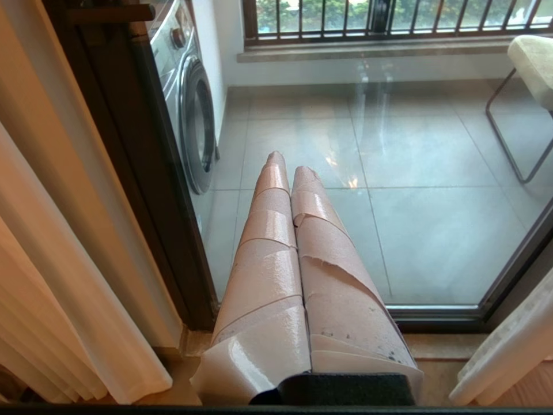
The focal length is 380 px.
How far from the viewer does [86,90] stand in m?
0.551

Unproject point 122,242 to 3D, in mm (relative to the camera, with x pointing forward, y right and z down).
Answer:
(714, -303, 69)

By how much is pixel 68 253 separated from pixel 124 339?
34.1cm

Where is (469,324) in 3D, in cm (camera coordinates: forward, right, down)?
(122.0, 61.7, 37.6)

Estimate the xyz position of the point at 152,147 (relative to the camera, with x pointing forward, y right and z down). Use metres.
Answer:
(0.644, -0.217, -0.105)

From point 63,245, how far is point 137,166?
19.8 centimetres

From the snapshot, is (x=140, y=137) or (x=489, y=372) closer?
(x=140, y=137)

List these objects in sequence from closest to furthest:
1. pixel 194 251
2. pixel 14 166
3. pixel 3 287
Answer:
pixel 14 166 → pixel 3 287 → pixel 194 251

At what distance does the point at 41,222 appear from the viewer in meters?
0.499

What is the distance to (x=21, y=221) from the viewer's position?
0.482m

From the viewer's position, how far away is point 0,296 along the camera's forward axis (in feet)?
2.144

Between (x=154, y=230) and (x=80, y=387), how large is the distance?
576mm

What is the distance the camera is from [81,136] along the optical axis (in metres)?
0.558

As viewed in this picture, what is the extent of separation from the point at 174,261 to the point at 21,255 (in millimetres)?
411

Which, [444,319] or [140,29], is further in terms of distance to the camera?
[444,319]

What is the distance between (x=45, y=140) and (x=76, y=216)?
17.5 cm

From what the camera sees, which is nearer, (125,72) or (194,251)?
(125,72)

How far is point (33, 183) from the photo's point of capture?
46.5 cm

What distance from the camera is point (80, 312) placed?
2.236 ft

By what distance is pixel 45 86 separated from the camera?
469 millimetres

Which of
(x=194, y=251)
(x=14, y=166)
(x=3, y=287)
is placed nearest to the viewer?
(x=14, y=166)

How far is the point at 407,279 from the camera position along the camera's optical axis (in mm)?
1120

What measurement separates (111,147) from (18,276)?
0.261 metres
